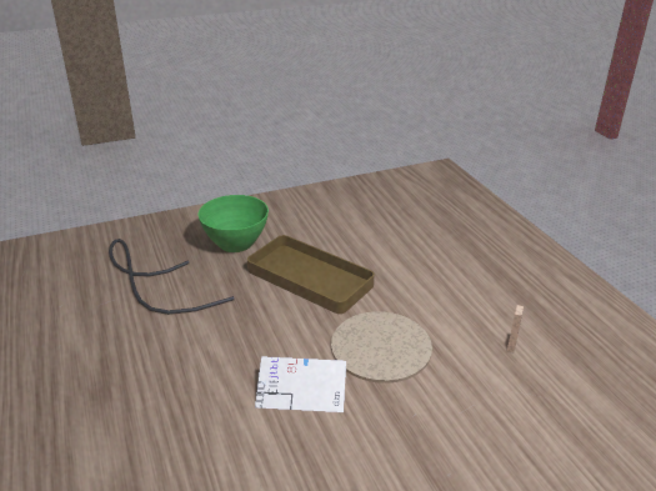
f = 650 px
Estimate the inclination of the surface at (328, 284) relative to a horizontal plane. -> ~0 degrees
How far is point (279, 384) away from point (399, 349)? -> ~5.2 inches
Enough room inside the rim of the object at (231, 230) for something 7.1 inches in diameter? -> No
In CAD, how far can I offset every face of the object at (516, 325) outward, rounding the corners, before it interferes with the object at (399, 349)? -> ~3.1 inches
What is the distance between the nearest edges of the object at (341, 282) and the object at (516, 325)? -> ~6.6 inches
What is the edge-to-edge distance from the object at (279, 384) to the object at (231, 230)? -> ~7.7 inches
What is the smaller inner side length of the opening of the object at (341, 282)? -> ~2.7 inches
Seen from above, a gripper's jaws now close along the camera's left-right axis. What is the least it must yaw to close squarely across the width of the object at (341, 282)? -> ~54 degrees
